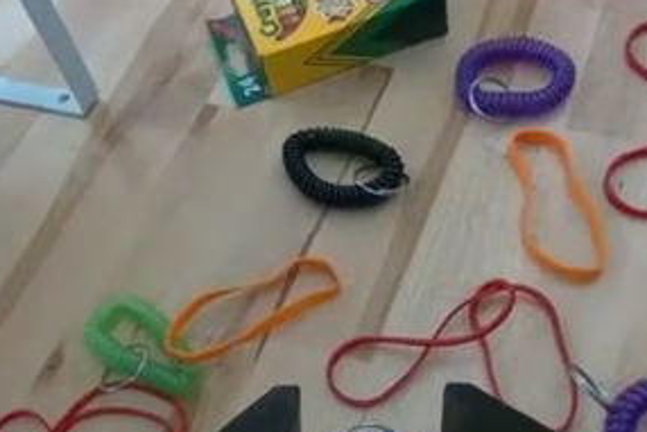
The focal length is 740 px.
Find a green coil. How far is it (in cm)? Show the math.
Location: (136, 365)
Edges: (117, 376), (167, 333)
Apparent size = √((167 − 117)² + (376 − 333)²) = 66 px
Actual size ≈ 2.7 cm
Distance from the camera = focal length × actual size / apparent size = 740 × 2.7 / 66 = 30.3 cm
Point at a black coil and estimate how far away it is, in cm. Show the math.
Location: (338, 141)
Edges: (286, 168), (403, 168)
Apparent size = 403 − 286 = 117 px
Actual size ≈ 5.3 cm
Distance from the camera = focal length × actual size / apparent size = 740 × 5.3 / 117 = 33.5 cm
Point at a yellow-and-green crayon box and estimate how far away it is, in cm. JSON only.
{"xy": [338, 3], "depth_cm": 35.7}
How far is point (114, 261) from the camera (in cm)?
33.3
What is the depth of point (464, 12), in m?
0.377
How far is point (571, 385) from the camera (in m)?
0.266
